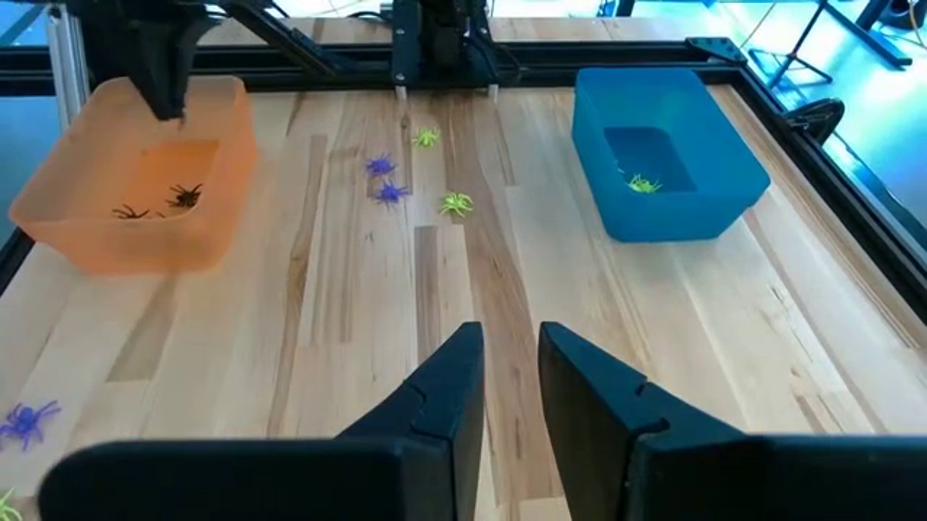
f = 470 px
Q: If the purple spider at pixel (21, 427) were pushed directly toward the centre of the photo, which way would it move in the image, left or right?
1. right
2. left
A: 1. right
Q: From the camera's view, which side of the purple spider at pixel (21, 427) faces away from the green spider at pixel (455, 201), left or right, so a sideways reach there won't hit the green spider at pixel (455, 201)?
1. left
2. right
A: 1. left
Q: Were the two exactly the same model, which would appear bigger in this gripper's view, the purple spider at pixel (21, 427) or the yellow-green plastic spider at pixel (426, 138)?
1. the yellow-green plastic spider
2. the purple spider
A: 2. the purple spider
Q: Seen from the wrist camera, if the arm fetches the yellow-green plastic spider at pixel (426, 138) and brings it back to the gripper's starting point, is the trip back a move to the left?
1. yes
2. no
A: 2. no
